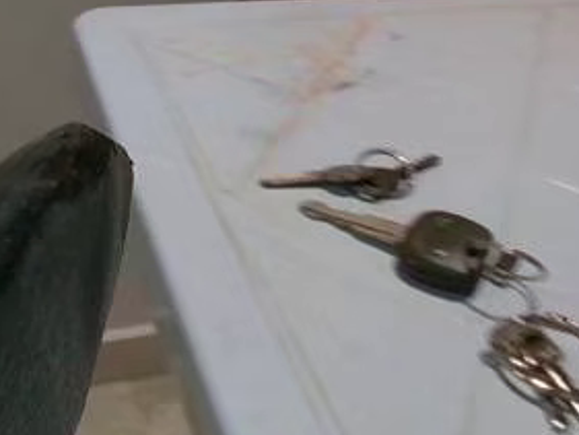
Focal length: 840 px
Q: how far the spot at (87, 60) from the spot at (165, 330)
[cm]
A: About 18.7 centimetres.
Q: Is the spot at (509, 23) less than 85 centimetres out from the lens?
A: Yes.
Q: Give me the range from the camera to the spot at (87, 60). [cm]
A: About 42.5 centimetres.
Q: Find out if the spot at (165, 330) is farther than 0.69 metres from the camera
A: No.
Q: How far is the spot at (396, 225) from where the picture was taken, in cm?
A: About 32.6 centimetres.
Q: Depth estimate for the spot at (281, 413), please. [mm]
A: About 254 millimetres.
